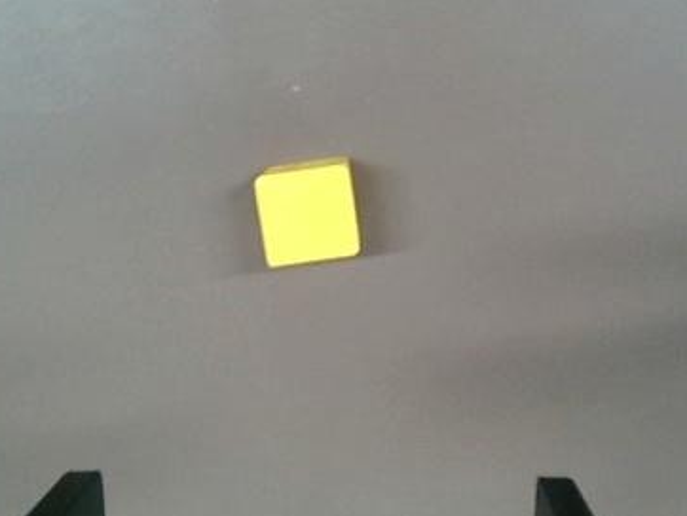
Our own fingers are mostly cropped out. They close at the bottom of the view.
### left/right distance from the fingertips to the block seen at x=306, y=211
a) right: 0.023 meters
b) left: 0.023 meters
b

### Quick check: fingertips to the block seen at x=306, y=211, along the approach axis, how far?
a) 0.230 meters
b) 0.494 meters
a

